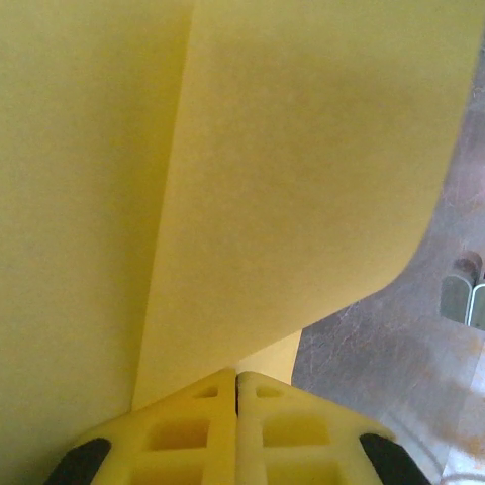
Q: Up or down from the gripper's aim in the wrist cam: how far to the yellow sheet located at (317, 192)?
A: 0.039 m up.
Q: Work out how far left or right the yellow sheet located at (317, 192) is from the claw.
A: 0.018 m right.
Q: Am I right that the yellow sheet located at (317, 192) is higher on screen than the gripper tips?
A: Yes.
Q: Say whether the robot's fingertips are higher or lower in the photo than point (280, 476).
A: Higher.
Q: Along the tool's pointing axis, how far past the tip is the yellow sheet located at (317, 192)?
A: 0.030 m.
